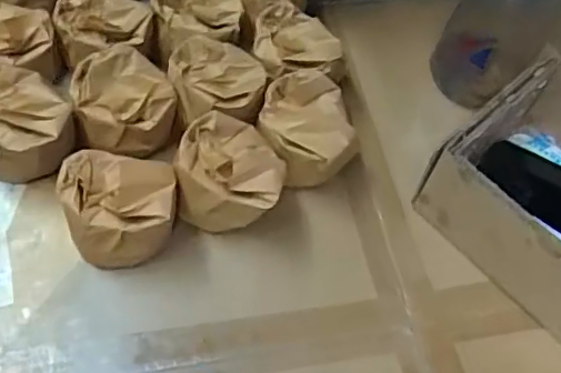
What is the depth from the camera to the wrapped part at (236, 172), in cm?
50.2
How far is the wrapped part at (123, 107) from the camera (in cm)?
54.2
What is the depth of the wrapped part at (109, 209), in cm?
48.2
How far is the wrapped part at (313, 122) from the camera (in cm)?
53.4
